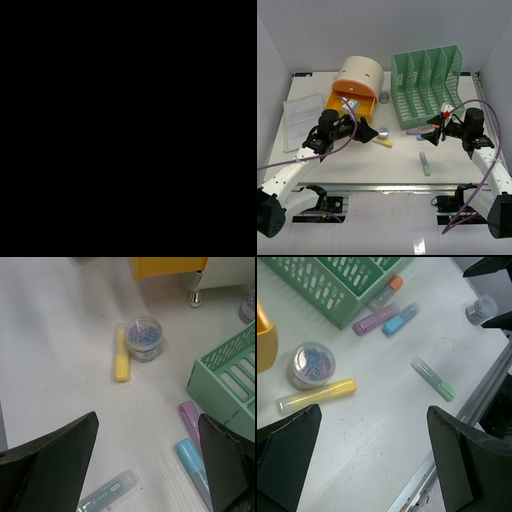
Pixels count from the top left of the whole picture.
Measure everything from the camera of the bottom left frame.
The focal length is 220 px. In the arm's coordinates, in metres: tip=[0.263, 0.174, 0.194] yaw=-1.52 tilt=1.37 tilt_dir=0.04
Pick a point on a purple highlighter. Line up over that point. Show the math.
Purple highlighter: pixel (187, 413)
Spot straight below the gripper: (145, 464)
Gap right in the image ≈ 0.060 m
Gap up in the image ≈ 0.070 m
Image right, in the arm's axes = (cos(yaw), sin(yaw)) = (cos(-1.52), sin(-1.52)) = (0.051, -0.999)
Image up, in the arm's axes = (-sin(yaw), cos(yaw)) = (0.999, 0.051)
Move = gap right * image right + gap up * image up = 0.060 * (0.051, -0.999) + 0.070 * (0.999, 0.051) = (0.073, -0.056) m
Goal = tip + move = (0.263, 0.174) + (0.073, -0.056) = (0.336, 0.118) m
Length of the move = sqrt(0.073^2 + (-0.056)^2) = 0.092 m
Already lined up (within 0.02 m)? 0.092 >= 0.02, so no
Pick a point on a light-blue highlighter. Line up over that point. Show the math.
Light-blue highlighter: pixel (193, 466)
Spot straight below the gripper: (145, 464)
Gap right in the image ≈ 0.064 m
Gap up in the image ≈ -0.005 m
Image right, in the arm's axes = (cos(yaw), sin(yaw)) = (cos(-1.52), sin(-1.52)) = (0.051, -0.999)
Image up, in the arm's axes = (-sin(yaw), cos(yaw)) = (0.999, 0.051)
Move = gap right * image right + gap up * image up = 0.064 * (0.051, -0.999) + (-0.005) * (0.999, 0.051) = (-0.002, -0.064) m
Goal = tip + move = (0.263, 0.174) + (-0.002, -0.064) = (0.261, 0.110) m
Length of the move = sqrt((-0.002)^2 + (-0.064)^2) = 0.064 m
Already lined up (within 0.02 m)? 0.064 >= 0.02, so no
